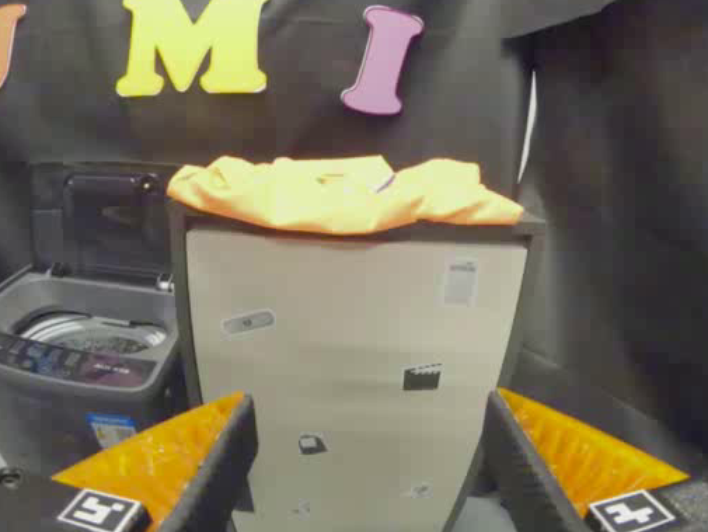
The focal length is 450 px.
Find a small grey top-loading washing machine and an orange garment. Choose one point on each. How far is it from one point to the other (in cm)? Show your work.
Small grey top-loading washing machine: at (89, 353), depth ≈ 49.3 cm
Orange garment: at (338, 194), depth ≈ 44.4 cm
Difference in the image plane ≈ 42.2 cm
Depth difference = 49.3 - 44.4 = 4.9 cm
Distance = √(difference in the image plane² + depth difference²) = √(42.2² + 4.9²) = 42.5 cm
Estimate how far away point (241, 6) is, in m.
0.89
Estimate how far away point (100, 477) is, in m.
0.08
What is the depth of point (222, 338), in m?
0.43
